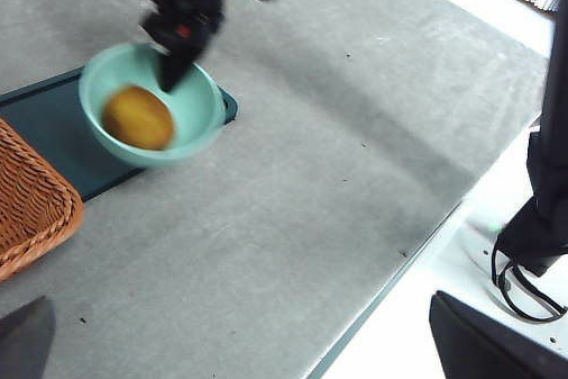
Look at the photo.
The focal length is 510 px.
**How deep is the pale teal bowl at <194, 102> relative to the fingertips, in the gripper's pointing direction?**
Roughly 434 millimeters.

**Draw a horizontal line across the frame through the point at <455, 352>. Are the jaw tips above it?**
Yes.

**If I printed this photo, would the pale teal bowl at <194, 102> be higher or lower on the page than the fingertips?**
Higher.

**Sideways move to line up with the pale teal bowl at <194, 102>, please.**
Left 54 millimeters.

